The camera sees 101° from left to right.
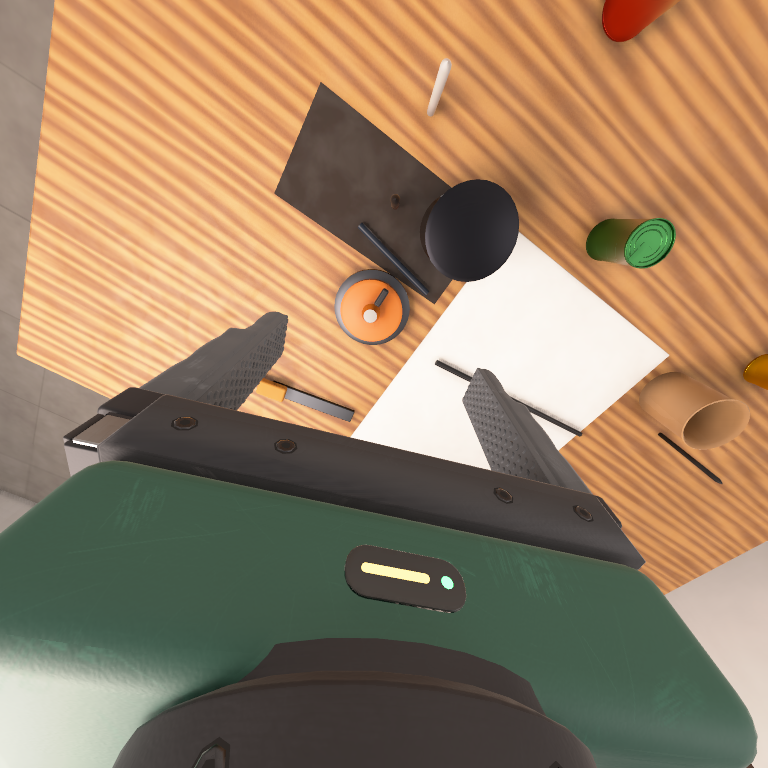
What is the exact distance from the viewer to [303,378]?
57.6 cm

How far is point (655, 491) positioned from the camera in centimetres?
67.4

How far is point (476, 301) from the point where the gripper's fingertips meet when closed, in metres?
0.368

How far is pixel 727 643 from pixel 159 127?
6.637ft

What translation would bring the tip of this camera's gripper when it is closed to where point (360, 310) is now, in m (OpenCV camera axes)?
(-0.034, -0.099, 0.300)

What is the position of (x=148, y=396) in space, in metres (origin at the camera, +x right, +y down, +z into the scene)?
(-0.061, 0.003, 0.083)

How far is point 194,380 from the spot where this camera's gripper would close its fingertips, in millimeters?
106

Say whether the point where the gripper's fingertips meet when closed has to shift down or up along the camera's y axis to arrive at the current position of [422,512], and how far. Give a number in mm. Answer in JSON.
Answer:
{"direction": "down", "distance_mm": 39}

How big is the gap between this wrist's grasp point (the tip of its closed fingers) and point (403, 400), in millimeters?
406

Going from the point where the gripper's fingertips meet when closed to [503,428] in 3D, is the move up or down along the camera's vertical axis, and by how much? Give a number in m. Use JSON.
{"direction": "down", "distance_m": 0.033}

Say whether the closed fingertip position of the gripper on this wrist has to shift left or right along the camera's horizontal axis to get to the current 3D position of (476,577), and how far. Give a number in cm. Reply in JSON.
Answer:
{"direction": "right", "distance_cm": 1.7}

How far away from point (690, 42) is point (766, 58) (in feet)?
0.306

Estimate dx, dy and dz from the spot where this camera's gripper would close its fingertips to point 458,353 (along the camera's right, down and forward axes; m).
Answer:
(0.129, -0.038, 0.356)

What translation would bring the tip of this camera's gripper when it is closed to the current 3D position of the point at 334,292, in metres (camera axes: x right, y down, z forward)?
(-0.077, -0.132, 0.319)

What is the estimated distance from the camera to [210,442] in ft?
0.205

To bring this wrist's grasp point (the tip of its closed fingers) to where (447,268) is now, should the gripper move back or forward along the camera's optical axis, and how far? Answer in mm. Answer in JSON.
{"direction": "forward", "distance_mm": 186}

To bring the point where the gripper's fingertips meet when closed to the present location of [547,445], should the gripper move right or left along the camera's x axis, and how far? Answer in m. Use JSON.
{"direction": "right", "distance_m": 0.066}

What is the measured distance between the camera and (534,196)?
1.431 ft

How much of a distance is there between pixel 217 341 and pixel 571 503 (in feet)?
0.419

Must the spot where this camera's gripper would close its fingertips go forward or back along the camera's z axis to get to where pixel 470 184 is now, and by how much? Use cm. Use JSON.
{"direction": "forward", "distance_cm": 14.8}
